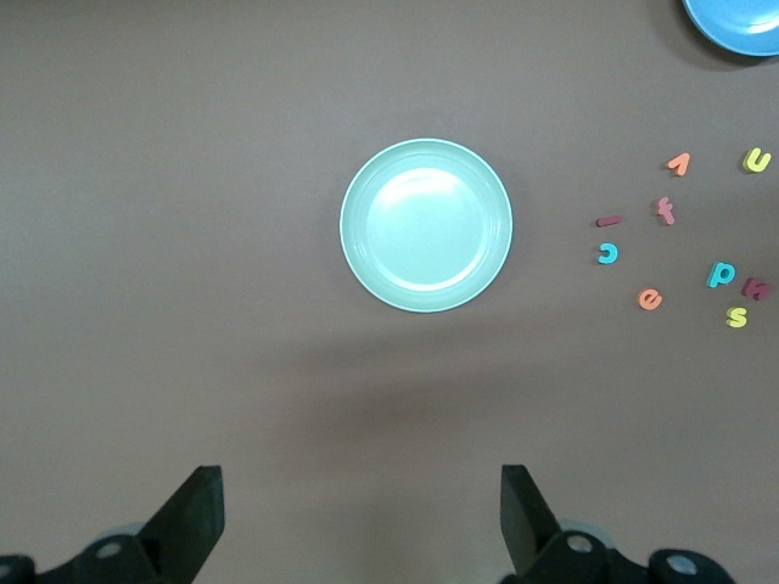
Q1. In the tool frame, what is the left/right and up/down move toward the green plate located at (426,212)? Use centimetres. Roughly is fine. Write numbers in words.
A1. right five centimetres, up thirteen centimetres

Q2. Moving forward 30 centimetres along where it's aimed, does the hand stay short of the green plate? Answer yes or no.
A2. yes

